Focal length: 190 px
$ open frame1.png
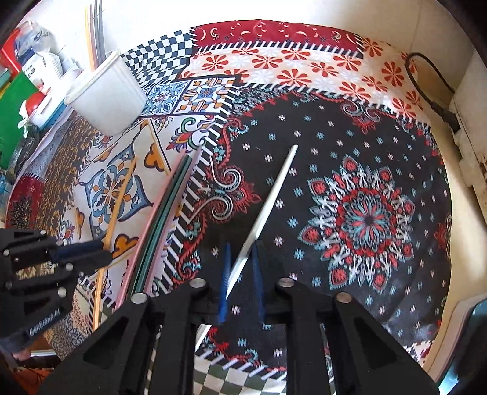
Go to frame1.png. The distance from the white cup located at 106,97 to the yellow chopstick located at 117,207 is 0.127 m.
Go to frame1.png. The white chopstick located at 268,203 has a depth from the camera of 0.136 m.
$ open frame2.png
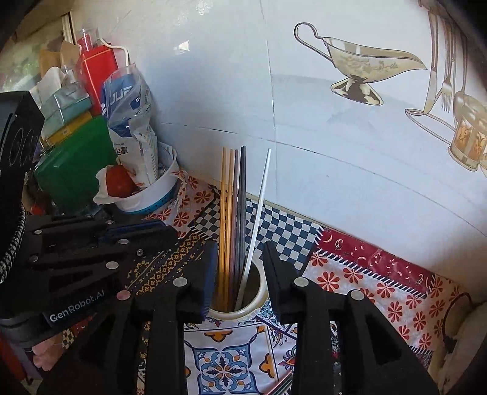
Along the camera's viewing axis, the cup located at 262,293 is 0.190 m out.
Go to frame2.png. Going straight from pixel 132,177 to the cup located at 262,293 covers 0.317 m.
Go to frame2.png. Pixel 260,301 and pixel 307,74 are 0.250 m apart.
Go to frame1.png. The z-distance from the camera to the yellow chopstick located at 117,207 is 0.158 m.
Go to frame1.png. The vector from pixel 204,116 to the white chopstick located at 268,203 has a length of 0.114 m.
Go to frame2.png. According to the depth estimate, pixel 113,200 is 0.325 m from the camera.
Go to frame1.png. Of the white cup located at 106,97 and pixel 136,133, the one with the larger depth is pixel 136,133.
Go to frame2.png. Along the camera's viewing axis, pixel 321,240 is 0.292 m out.
